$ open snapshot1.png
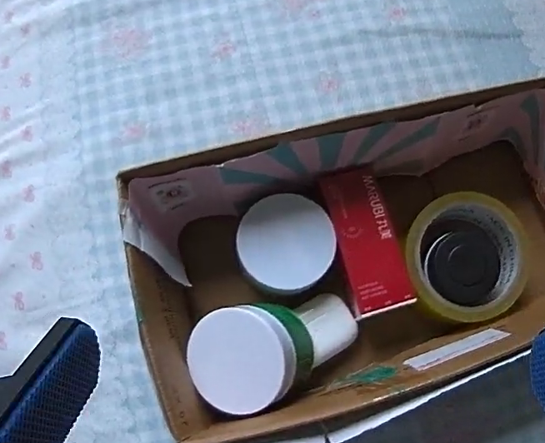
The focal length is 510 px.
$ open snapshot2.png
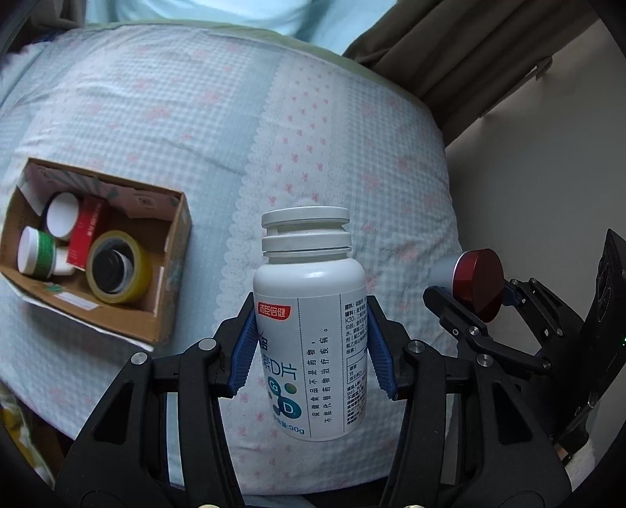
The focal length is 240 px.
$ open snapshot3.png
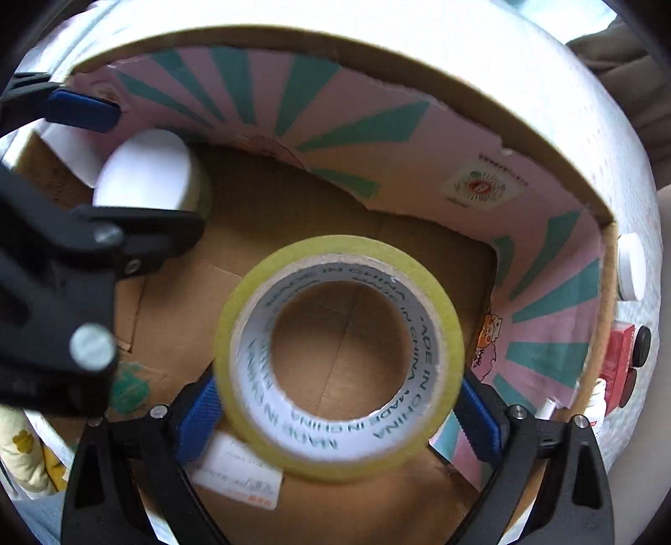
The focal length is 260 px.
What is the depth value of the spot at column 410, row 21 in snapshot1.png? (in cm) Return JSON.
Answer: {"answer_cm": 43.9}
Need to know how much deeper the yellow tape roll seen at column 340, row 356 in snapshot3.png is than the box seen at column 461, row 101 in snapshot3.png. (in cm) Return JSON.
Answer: {"answer_cm": 9.0}
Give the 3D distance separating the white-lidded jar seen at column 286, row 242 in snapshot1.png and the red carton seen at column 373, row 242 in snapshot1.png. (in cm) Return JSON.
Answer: {"answer_cm": 6.1}
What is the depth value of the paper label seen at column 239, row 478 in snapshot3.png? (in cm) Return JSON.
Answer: {"answer_cm": 7.7}
